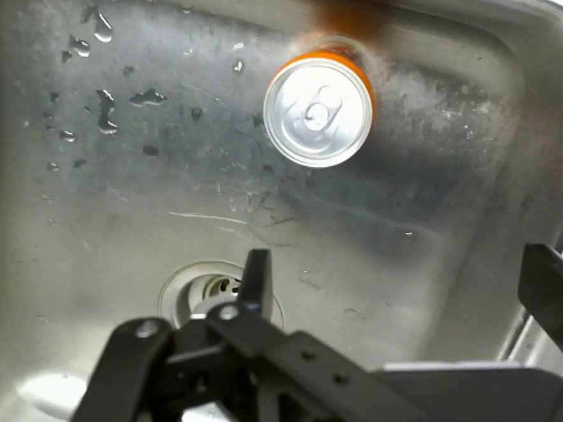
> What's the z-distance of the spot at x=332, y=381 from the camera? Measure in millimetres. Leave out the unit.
82
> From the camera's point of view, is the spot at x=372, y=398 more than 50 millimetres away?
Yes
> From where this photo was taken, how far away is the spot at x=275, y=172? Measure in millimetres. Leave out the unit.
355
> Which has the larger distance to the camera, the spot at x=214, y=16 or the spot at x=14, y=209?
spot at x=14, y=209
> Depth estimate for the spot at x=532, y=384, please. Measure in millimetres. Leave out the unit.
86
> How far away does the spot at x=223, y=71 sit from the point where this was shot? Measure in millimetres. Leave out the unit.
333
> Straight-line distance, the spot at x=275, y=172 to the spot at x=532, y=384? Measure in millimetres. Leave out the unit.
281
